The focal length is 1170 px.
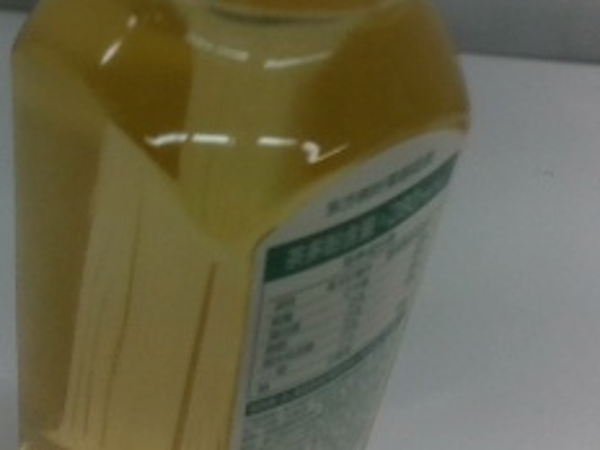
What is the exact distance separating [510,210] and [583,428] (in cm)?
7.9

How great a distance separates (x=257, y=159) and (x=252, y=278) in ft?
0.057

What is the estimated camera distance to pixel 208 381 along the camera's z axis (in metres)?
0.169

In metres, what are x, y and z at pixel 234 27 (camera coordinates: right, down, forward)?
(-0.008, -0.024, 0.141)

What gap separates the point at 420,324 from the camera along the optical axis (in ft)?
1.022

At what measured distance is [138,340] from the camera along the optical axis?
167mm

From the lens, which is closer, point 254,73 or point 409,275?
point 254,73

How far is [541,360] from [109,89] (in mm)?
191

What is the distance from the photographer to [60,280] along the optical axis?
0.565ft

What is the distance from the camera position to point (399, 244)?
6.75 inches

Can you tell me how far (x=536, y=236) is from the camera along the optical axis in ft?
1.136

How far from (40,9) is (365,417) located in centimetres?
9.5

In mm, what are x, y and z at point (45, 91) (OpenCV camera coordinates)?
(-35, -18, 157)

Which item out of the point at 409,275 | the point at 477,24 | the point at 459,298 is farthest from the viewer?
the point at 477,24

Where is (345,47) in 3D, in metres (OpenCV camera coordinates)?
(0.006, -0.022, 0.145)

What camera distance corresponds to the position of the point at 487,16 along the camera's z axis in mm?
441

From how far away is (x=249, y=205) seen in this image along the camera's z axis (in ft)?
0.482

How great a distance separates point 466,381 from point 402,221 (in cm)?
14.2

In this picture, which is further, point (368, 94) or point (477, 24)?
point (477, 24)

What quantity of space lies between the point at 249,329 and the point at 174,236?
0.063 feet

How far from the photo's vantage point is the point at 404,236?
6.73 inches

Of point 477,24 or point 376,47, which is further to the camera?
point 477,24

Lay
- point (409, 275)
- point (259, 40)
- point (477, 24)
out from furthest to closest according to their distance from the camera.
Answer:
point (477, 24)
point (409, 275)
point (259, 40)
